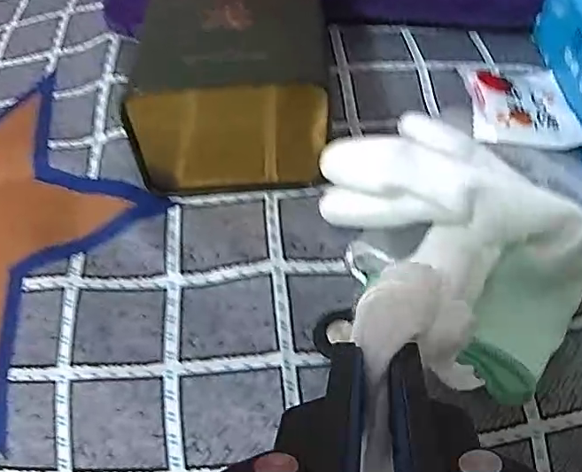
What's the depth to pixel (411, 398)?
9.8 cm
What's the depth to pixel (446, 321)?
14.0 cm
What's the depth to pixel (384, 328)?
13.4 cm
